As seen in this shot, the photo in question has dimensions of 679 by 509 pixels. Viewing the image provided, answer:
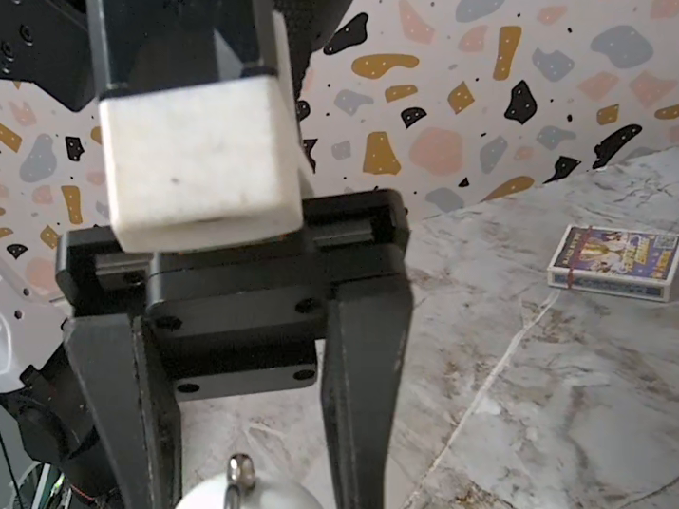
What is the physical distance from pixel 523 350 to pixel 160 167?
0.494m

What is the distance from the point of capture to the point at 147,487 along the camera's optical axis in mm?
153

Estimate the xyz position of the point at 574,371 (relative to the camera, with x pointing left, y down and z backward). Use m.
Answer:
(-0.175, 0.087, -0.523)

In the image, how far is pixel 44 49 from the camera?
22.5 centimetres

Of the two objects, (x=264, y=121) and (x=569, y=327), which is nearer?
(x=264, y=121)

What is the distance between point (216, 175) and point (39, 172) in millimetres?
706

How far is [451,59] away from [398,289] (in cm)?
58.0

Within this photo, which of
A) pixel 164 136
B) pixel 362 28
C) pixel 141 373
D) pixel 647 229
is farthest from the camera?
pixel 362 28

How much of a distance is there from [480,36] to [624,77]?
0.519 ft

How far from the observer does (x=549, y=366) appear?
0.533 meters

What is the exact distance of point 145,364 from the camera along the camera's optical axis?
0.163 m

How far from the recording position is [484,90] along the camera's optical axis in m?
0.733

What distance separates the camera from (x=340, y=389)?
0.166 meters

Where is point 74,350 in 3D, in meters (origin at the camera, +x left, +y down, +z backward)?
(0.073, 0.024, -0.163)

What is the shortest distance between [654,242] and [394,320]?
18.88 inches

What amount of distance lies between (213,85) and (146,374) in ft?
0.293

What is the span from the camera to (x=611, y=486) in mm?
445

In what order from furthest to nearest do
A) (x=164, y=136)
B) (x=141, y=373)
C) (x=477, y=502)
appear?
(x=477, y=502) → (x=141, y=373) → (x=164, y=136)

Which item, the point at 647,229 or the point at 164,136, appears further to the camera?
the point at 647,229

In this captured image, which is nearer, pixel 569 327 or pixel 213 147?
pixel 213 147

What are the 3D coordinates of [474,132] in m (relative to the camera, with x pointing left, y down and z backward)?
(-0.139, -0.120, -0.757)

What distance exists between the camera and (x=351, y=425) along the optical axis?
0.162 meters

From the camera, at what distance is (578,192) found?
2.280ft
